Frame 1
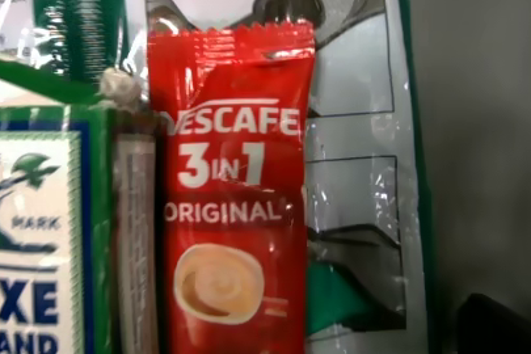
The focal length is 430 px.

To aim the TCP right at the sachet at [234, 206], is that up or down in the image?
Shift up, then it points at the sachet at [234, 206].
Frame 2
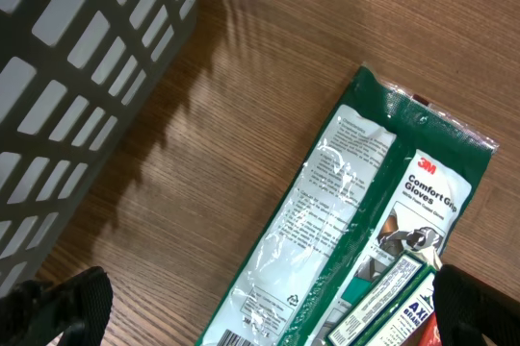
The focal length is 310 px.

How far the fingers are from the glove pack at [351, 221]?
About 15.3 cm from the glove pack at [351, 221].
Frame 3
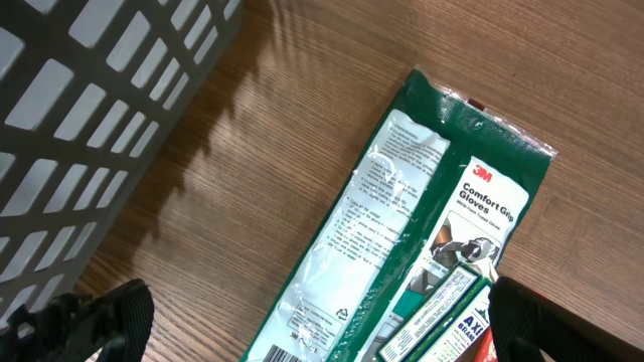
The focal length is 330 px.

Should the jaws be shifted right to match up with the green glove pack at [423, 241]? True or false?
true
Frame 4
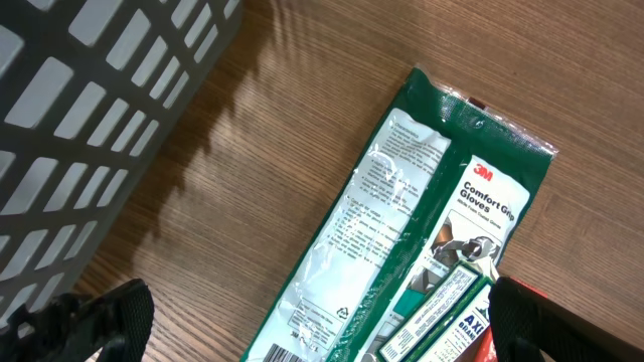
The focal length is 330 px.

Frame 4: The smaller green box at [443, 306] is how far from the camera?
The depth is 21.6 cm.
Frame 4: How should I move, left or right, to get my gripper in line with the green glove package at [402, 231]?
Right, judging by the image.
